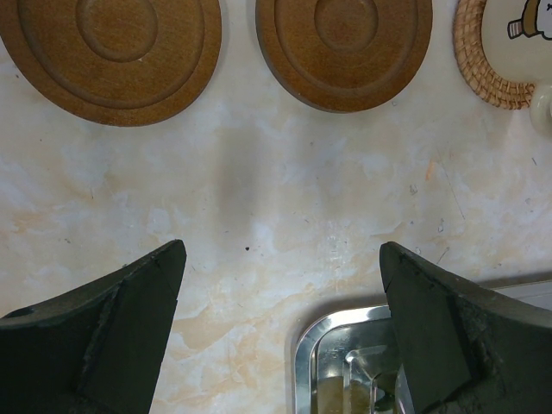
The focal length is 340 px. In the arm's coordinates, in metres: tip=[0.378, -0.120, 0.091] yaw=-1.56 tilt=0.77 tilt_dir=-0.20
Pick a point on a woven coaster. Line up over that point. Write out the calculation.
Woven coaster: pixel (503, 94)
Where the gripper would land: (262, 223)
Gap right in the image: about 0.173 m
Gap up in the image: about 0.086 m
Image right, in the arm's axes = (cos(yaw), sin(yaw)) = (cos(-1.56), sin(-1.56)) = (0.011, -1.000)
Image up, in the arm's axes = (-sin(yaw), cos(yaw)) = (1.000, 0.011)
Move = gap right * image right + gap up * image up = 0.173 * (0.011, -1.000) + 0.086 * (1.000, 0.011) = (0.088, -0.172) m
New position = tip + move = (0.378, -0.120) + (0.088, -0.172) = (0.466, -0.292) m
Length of the move = sqrt(0.088^2 + (-0.172)^2) = 0.193 m
Lined up before moving (within 0.02 m)? 0.193 >= 0.02, so no
